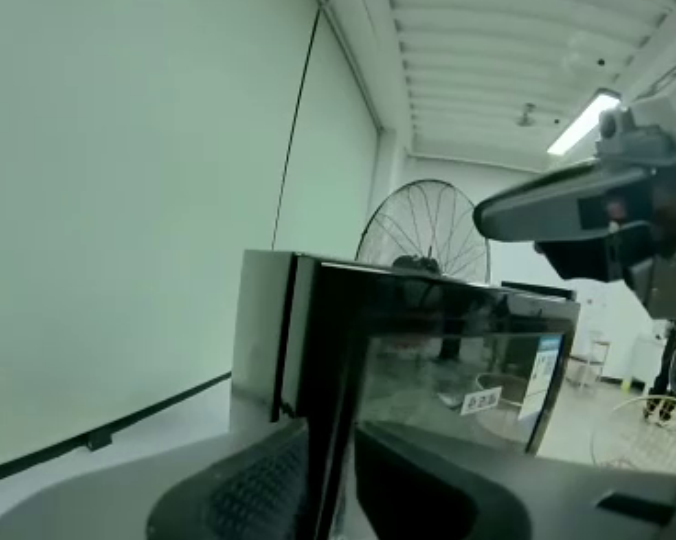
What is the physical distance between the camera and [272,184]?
1.28m

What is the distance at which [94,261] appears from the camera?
56.3cm

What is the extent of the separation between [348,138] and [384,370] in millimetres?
2268

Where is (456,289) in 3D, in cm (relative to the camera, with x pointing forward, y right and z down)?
(16.2, 7.2, 1.1)

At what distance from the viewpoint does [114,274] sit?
62.2 cm

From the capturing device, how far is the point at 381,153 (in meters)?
2.96

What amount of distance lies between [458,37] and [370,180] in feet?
5.24

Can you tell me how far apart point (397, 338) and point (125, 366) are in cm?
86.9

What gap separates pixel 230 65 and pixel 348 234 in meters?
1.75

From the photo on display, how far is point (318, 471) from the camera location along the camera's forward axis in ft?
0.45

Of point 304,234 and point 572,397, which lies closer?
point 304,234

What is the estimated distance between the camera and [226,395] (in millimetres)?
1073

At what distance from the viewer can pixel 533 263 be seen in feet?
10.64

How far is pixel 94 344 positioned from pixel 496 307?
2.840 feet

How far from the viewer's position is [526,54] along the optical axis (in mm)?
1661

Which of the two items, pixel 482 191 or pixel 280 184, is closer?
pixel 280 184

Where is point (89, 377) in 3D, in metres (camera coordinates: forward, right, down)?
(0.555, -0.662, 0.279)

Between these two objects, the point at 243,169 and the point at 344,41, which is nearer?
the point at 243,169

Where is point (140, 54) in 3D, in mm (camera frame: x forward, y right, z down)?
(545, -524, -590)

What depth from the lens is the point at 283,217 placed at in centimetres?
142.0

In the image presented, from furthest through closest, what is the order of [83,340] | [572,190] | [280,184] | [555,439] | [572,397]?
1. [572,397]
2. [555,439]
3. [280,184]
4. [83,340]
5. [572,190]

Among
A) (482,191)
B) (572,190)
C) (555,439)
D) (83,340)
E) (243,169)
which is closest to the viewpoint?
(572,190)

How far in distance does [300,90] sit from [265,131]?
411mm
